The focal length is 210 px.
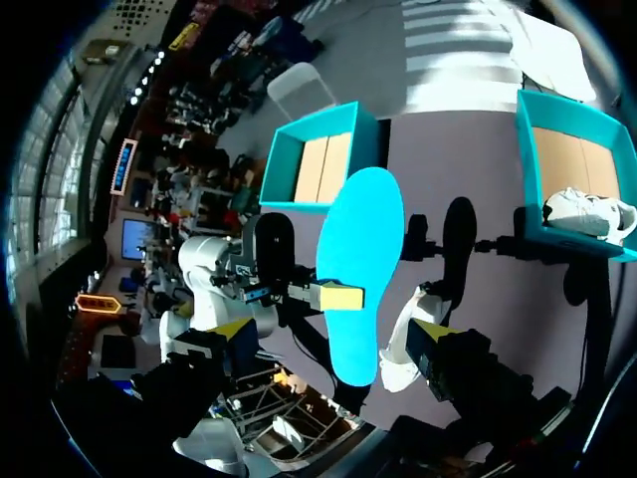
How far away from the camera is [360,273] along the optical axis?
0.651 ft

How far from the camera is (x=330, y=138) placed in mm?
688

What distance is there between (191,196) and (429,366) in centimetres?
288.5

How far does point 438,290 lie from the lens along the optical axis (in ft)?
1.452

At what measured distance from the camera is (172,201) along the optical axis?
2.499 metres

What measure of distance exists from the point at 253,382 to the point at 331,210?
2.006 meters

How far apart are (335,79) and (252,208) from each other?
168.7cm

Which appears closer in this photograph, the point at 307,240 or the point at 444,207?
the point at 444,207

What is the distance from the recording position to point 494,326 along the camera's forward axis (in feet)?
1.118

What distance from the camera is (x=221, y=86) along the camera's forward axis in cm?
252.0

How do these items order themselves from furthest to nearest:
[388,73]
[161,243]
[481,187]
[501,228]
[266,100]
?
[161,243] > [266,100] > [388,73] > [481,187] > [501,228]

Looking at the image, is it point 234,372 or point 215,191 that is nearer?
point 234,372

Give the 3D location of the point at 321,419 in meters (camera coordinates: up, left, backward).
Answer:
(-1.708, 0.103, -1.525)

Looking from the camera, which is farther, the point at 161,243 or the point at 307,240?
the point at 161,243

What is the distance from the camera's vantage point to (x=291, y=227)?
0.861 ft

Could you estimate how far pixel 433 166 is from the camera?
467 mm

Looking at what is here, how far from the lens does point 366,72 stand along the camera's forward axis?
1.527m

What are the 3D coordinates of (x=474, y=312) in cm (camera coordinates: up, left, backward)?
(-15.2, -32.1, -37.9)

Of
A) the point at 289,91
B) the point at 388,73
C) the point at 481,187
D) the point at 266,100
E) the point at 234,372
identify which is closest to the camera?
the point at 234,372

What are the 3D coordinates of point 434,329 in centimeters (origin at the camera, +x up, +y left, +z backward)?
(-4.0, -4.9, -8.6)

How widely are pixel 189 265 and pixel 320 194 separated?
1.622ft

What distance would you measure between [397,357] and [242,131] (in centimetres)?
393.2

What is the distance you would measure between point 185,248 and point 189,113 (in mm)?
5042
